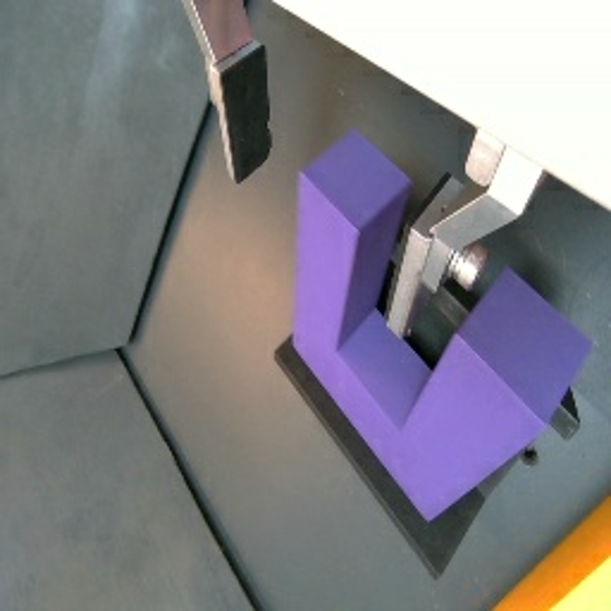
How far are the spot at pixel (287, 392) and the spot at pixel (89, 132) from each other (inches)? 8.3 inches
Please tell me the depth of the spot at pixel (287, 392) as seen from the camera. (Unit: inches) 10.3 inches
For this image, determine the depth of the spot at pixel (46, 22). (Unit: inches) 10.0 inches
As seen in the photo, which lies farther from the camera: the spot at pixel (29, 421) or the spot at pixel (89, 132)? the spot at pixel (29, 421)
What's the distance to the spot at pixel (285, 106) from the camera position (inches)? 9.9 inches
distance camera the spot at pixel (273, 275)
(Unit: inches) 10.4 inches
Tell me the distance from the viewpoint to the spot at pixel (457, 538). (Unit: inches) 7.1 inches
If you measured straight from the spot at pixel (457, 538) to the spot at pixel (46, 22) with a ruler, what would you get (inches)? 13.7 inches
